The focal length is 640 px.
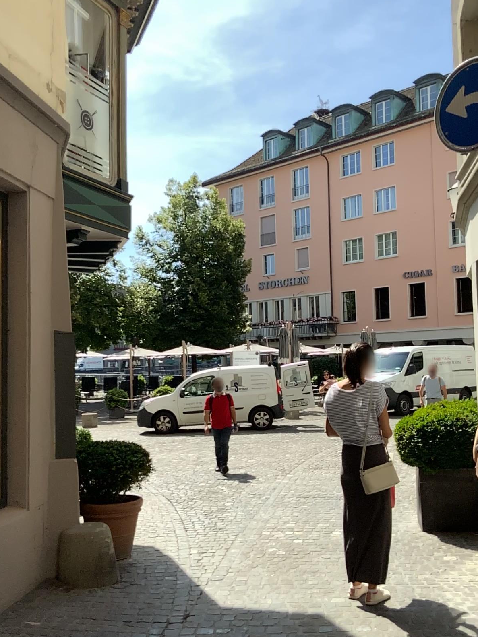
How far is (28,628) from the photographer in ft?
12.5

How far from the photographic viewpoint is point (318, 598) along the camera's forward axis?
4152 millimetres

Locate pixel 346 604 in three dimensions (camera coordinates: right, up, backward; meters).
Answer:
(0.68, -1.82, -4.03)

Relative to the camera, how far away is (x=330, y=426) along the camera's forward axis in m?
4.35

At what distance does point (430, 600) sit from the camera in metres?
3.92

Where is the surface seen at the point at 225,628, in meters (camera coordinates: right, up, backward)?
(-0.08, -1.80, -3.68)

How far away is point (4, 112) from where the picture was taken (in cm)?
436

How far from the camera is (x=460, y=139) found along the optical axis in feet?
13.2

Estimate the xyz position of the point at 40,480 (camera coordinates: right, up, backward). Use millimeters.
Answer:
(-1434, -1177, -4648)

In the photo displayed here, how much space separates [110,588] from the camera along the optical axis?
175 inches

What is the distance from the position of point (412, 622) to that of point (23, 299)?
3.32 meters

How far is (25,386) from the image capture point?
4.60 m

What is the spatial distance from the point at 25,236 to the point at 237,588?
9.51 feet

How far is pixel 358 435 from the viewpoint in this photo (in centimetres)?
421
